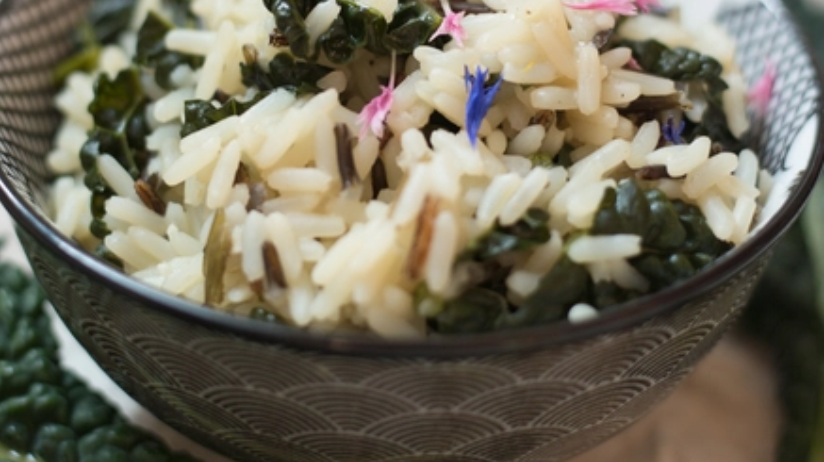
[request] Estimate depth: the edible flower at (477, 99). (Unit: cm)
[reply] 24.3 cm
[request] What's the 3D distance the pink flower petal at (376, 112) to the edible flower at (477, 99)? (Unit: cm)
[reply] 1.5 cm
